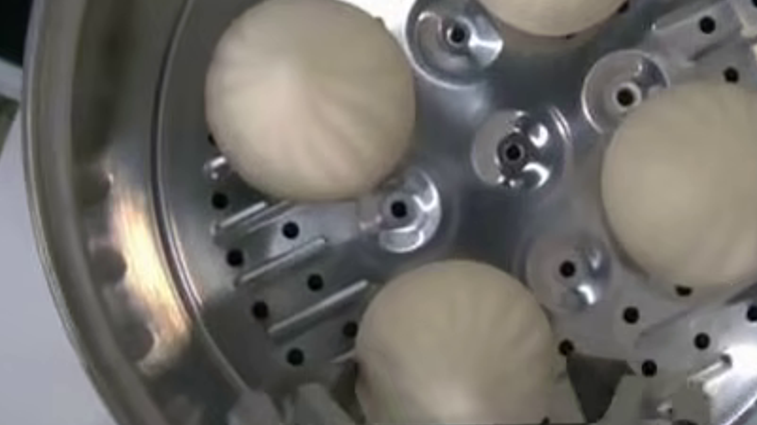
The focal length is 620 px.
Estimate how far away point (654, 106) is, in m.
0.225
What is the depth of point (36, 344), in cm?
38.9
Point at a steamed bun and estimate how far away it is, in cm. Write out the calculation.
Position in the image: (306, 95)
Edges: (206, 96), (414, 96)
Span in the image = 414 - 206 = 208 px
True span ≈ 7.3 cm
Depth = focal length · true span / span in the image = 620 · 7.3 / 208 = 21.8 cm
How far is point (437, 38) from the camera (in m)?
0.248
